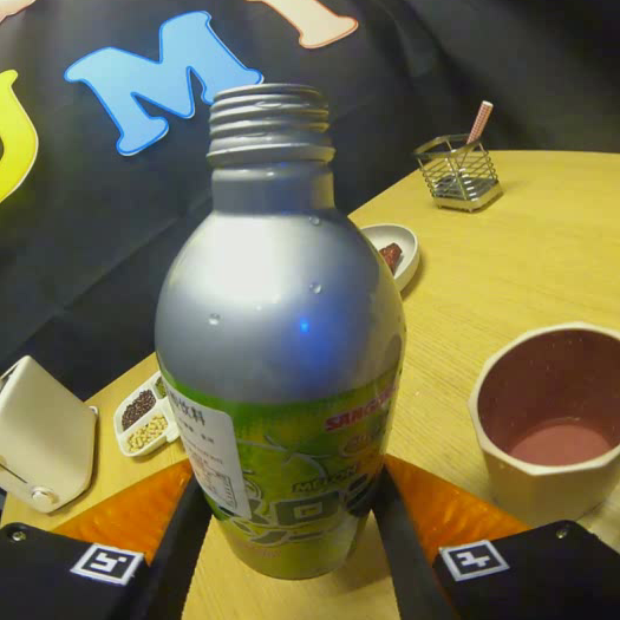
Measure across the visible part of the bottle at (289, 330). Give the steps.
Real span ≈ 5.9 cm
Edge pixels: (157, 305), (403, 353)
Apparent span = √((403 − 157)² + (353 − 305)²) = 251 px
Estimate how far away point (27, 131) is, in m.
0.537
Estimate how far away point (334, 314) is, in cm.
7.8
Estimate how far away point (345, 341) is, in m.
0.078
